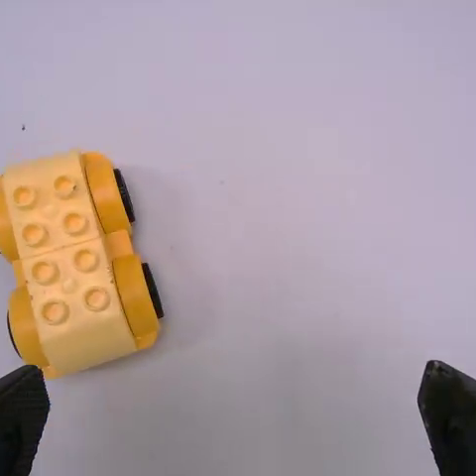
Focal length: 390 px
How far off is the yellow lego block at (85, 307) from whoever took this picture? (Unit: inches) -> 5.9
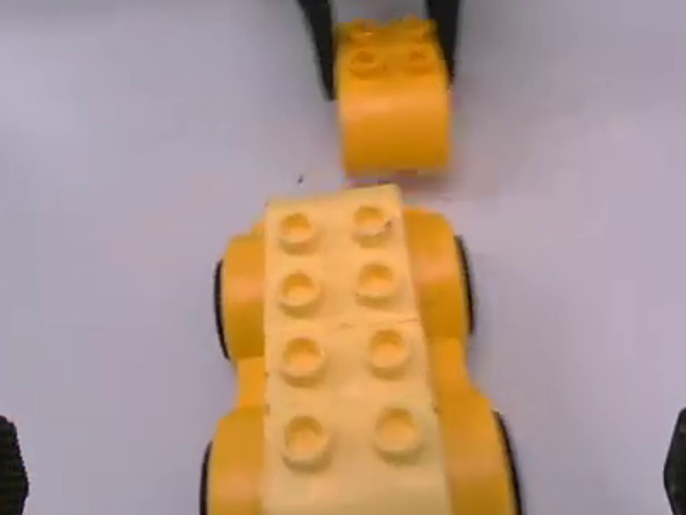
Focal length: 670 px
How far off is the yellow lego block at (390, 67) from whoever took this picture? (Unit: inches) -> 7.8
